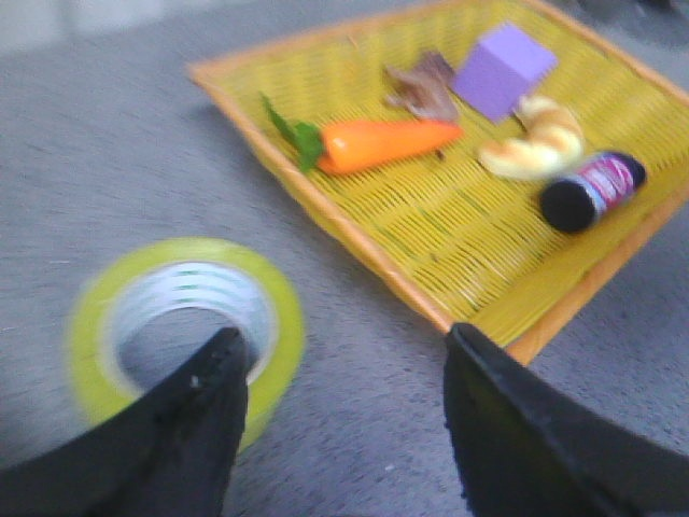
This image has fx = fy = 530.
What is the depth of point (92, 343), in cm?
25.5
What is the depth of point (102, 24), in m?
0.464
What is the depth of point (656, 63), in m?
0.709
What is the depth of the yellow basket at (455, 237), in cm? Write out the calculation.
Physical size ≈ 27.5 cm
Opposite edges: (350, 21), (620, 265)
Apparent size = √((620 - 350)² + (265 - 21)²) = 364 px
Distance = focal length × physical size / apparent size = 530 × 27.5 / 364 = 40.0 cm
